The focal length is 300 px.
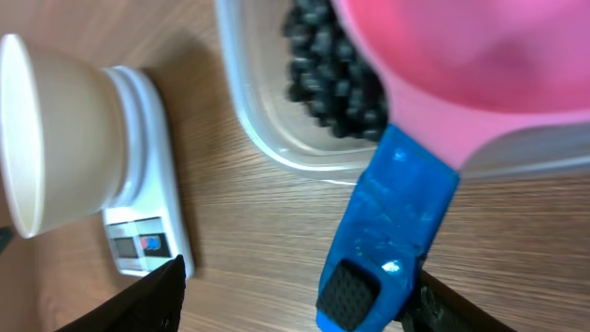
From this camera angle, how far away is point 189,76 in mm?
260

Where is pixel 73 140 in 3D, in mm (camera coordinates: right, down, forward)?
(-160, -19, 214)

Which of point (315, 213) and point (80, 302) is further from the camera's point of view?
point (80, 302)

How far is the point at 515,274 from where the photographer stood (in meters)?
0.124

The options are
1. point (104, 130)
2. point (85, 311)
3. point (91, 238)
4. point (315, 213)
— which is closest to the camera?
point (315, 213)

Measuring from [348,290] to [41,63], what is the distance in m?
0.256

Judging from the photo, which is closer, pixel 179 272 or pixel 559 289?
pixel 179 272

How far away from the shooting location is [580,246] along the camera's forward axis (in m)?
0.111

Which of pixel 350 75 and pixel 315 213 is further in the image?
pixel 315 213

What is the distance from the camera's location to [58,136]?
0.670 feet

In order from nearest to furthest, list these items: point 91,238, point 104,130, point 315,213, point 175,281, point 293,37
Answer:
point 175,281
point 293,37
point 315,213
point 104,130
point 91,238

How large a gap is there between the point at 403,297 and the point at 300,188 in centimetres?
12.3

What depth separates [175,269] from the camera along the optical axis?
8.7cm

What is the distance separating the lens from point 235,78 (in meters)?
0.111

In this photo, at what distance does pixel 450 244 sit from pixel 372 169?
0.299 feet

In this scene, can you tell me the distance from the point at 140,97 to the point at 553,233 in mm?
297

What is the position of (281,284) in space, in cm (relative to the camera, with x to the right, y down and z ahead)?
(-0.9, 8.3, 21.0)

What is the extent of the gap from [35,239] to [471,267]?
97.2 centimetres

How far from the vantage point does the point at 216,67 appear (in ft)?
0.776

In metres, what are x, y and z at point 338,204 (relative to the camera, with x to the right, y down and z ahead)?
(0.025, 0.022, 0.175)

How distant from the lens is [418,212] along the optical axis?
0.228ft

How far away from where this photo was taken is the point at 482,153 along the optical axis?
6.4 cm

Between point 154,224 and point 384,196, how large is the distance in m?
0.258
